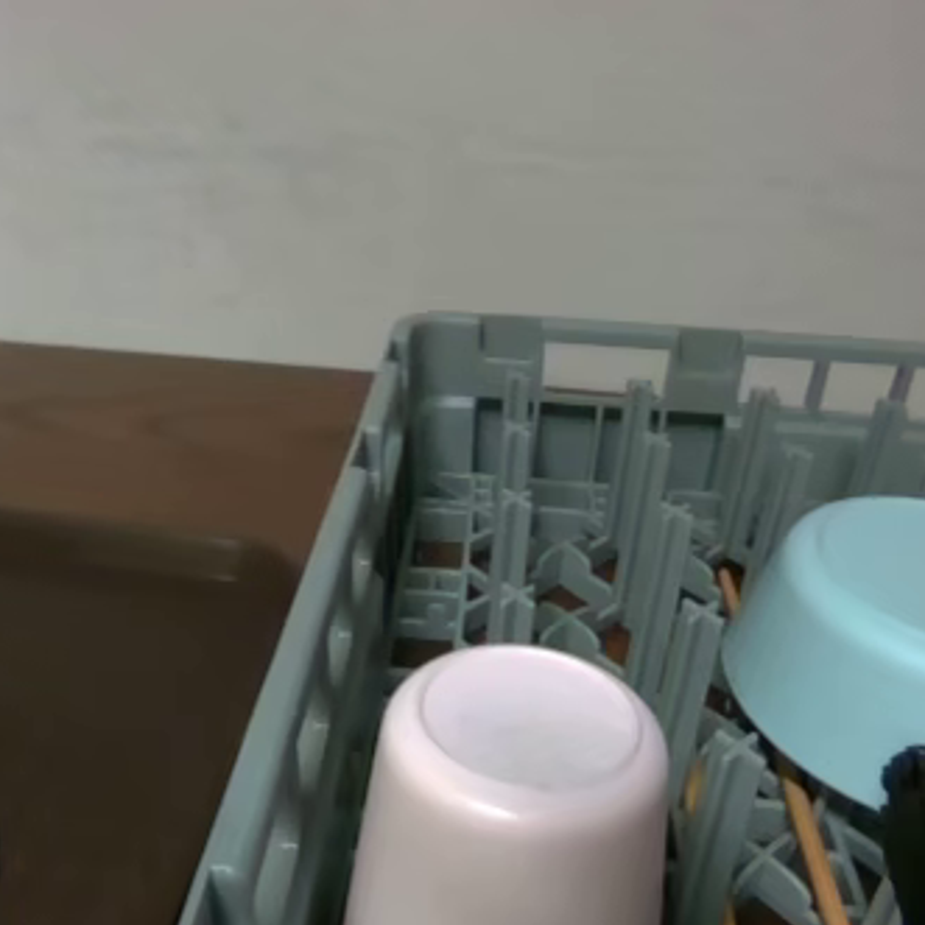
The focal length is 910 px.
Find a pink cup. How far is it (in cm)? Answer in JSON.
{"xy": [496, 811], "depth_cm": 15.5}
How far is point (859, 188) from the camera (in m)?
0.516
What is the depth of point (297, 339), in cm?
61.7
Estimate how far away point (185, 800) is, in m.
0.300
